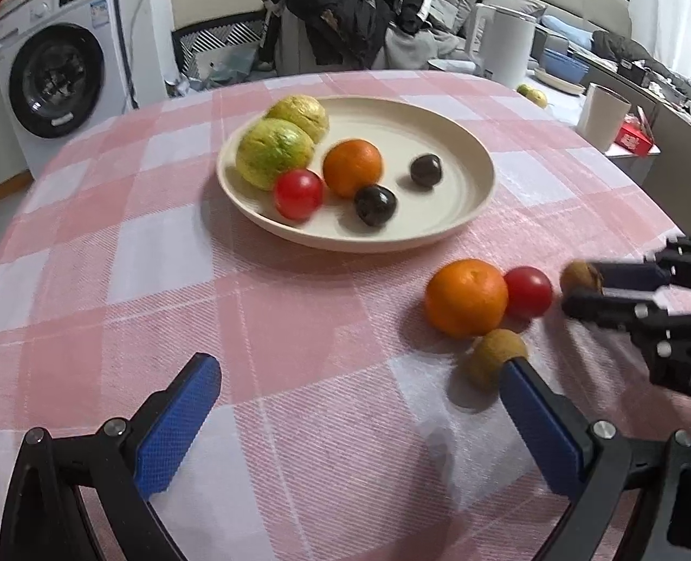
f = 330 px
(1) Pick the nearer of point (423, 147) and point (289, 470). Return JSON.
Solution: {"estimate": "point (289, 470)"}
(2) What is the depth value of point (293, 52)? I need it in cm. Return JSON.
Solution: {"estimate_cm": 98.7}
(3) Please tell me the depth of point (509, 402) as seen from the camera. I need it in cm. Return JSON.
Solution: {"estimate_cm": 10.1}
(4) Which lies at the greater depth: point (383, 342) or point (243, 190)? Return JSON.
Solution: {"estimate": "point (243, 190)"}
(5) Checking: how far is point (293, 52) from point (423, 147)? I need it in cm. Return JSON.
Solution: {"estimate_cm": 103.5}
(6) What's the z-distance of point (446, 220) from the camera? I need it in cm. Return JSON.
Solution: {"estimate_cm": 20.7}
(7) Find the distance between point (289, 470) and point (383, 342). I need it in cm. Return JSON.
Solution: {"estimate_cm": 7.4}
